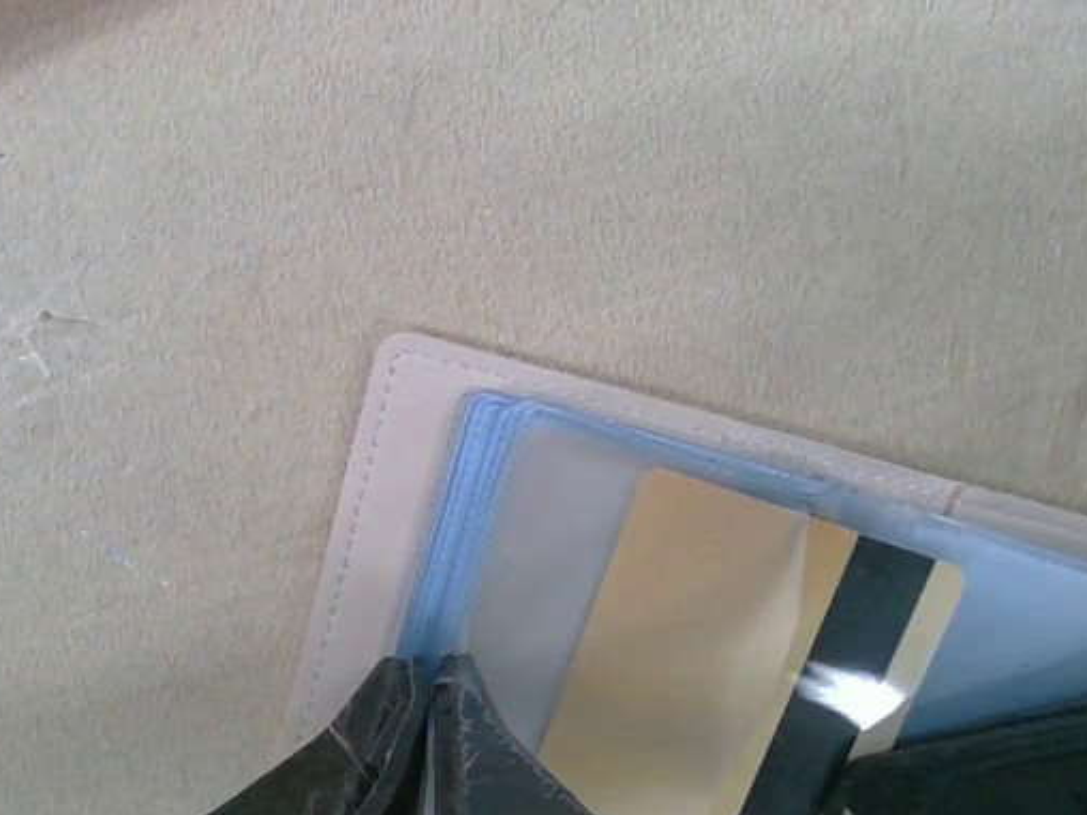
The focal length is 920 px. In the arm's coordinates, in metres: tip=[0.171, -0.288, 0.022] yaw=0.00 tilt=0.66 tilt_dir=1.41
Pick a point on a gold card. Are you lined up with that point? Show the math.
Gold card: pixel (732, 572)
Where the gripper would land if it went straight down: (424, 652)
Gap right in the picture ≈ 0.051 m
Gap up in the picture ≈ 0.015 m
Picture right, in the arm's axes = (cos(yaw), sin(yaw)) = (cos(0.00), sin(0.00)) = (1.000, 0.000)
Picture up, in the arm's axes = (-sin(yaw), cos(yaw)) = (0.000, 1.000)
Move = gap right * picture right + gap up * picture up = 0.051 * (1.000, 0.000) + 0.015 * (0.000, 1.000) = (0.051, 0.015) m
Goal = tip + move = (0.171, -0.288) + (0.051, 0.015) = (0.222, -0.273) m
Distance to move = sqrt(0.051^2 + 0.015^2) = 0.053 m
Lined up (within 0.02 m)? 0.053 >= 0.02, so no
